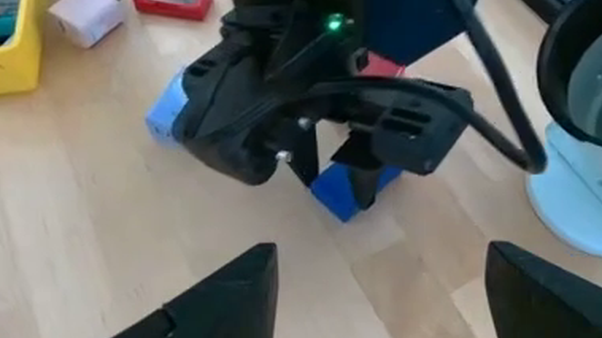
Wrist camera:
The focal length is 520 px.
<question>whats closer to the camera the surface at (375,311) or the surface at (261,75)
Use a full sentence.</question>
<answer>Between the surface at (375,311) and the surface at (261,75), the one that comes first in depth is the surface at (261,75).</answer>
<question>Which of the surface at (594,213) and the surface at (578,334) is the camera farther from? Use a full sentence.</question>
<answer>Given the surface at (594,213) and the surface at (578,334), the farther one from the lens is the surface at (594,213).</answer>
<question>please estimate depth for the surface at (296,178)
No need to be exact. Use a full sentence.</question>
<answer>The estimated depth of the surface at (296,178) from the camera is 379 millimetres.</answer>
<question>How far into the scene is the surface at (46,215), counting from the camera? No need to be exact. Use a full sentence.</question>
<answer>The camera sees the surface at (46,215) at a depth of 364 millimetres.</answer>
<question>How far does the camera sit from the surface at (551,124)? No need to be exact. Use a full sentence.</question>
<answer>Seen from the camera, the surface at (551,124) lies at a depth of 389 millimetres.</answer>
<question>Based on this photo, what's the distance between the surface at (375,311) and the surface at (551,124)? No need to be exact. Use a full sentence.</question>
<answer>The direct distance between the surface at (375,311) and the surface at (551,124) works out to 205 millimetres.</answer>
